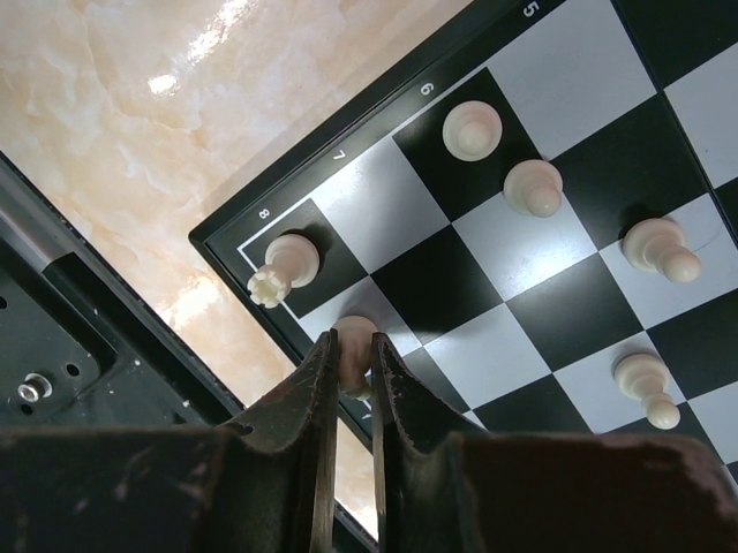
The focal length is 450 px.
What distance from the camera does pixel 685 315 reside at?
0.138 meters

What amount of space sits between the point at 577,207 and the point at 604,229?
11mm

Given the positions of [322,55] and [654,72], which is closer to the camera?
[654,72]

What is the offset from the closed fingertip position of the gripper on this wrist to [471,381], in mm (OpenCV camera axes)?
(40, 16, 11)

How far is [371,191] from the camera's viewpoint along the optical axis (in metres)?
0.139

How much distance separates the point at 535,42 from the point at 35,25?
16.2cm

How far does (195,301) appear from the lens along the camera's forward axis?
0.185m

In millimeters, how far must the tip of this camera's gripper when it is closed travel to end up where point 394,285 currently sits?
22

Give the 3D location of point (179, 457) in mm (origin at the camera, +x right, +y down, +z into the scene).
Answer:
(-14, 13, 33)

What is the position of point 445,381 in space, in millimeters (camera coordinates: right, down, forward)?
(27, 36, 162)

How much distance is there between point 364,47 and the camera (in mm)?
138

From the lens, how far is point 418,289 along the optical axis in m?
0.149

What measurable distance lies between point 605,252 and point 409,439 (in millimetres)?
99

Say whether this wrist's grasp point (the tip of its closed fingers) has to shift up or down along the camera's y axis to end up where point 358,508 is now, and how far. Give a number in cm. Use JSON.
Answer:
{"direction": "down", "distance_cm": 9.1}

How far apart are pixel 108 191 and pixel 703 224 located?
20.1 cm

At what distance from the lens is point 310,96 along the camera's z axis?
146 mm

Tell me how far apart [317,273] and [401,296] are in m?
0.029

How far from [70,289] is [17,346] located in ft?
0.127

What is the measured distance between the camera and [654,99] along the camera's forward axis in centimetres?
11.7

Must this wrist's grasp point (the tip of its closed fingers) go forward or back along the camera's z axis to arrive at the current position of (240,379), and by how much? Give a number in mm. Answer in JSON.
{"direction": "forward", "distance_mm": 49}

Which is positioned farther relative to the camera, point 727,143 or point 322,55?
point 322,55

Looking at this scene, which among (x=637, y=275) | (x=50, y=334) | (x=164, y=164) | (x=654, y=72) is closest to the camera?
(x=654, y=72)

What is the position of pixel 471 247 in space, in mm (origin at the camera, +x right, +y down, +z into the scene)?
(32, -10, 141)

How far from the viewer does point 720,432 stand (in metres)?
0.152

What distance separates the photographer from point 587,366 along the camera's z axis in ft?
0.493

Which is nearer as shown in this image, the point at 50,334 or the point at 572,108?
the point at 572,108

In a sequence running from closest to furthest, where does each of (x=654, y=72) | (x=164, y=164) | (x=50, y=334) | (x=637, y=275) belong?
(x=654, y=72) → (x=637, y=275) → (x=164, y=164) → (x=50, y=334)
